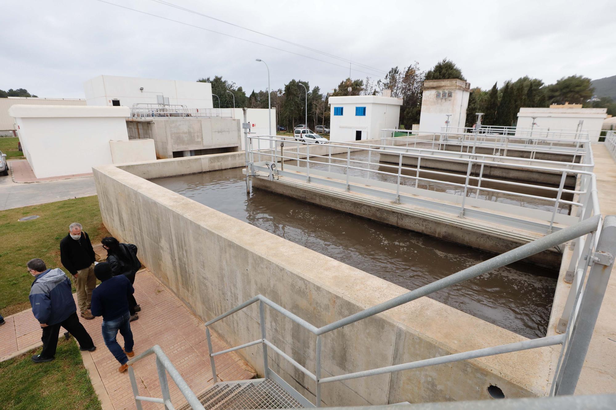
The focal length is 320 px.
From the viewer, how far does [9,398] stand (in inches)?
169

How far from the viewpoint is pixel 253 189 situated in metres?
12.1

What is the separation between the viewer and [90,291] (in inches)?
247

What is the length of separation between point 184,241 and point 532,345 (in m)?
5.76

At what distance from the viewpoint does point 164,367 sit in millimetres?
2223

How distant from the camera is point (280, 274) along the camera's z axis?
412 cm

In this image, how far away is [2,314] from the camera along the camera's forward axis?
6.10 m

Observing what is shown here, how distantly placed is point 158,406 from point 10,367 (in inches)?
97.3

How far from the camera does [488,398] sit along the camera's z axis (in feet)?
8.84

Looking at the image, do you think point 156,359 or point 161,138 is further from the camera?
point 161,138

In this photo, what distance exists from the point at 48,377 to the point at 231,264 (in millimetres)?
3050

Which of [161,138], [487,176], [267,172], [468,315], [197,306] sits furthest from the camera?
[161,138]

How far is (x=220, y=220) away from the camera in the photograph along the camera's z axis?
571 cm

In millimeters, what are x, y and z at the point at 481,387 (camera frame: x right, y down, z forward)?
(1356, 1425, 2512)

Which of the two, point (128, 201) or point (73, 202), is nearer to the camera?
point (128, 201)

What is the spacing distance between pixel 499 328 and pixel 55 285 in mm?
5713

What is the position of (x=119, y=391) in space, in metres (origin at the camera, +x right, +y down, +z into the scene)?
(-2.68, 2.64, 4.56)

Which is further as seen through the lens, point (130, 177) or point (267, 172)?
point (267, 172)

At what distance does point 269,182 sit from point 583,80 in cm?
7228

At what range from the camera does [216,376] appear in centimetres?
466

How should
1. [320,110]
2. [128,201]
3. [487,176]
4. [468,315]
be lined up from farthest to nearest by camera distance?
1. [320,110]
2. [487,176]
3. [128,201]
4. [468,315]

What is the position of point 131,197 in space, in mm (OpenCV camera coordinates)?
(-4326, -174, 7887)

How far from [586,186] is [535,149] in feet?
34.1
